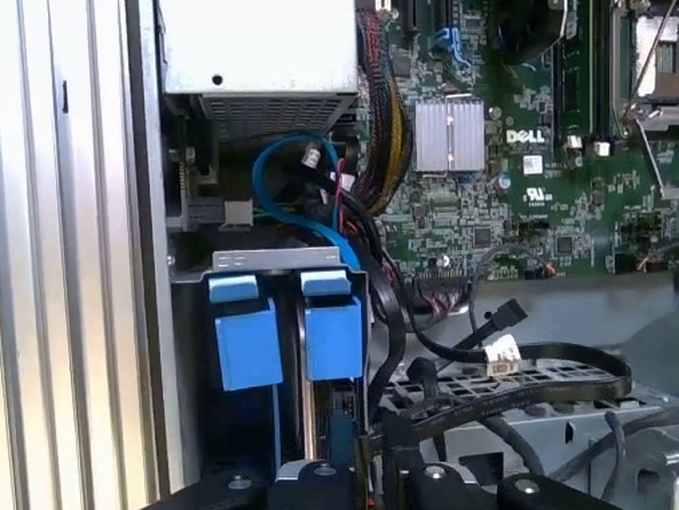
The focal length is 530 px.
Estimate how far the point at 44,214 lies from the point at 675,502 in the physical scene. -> approx. 35.2 cm
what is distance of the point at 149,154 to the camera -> approx. 16.0 cm
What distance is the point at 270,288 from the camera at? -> approx. 18.9 cm
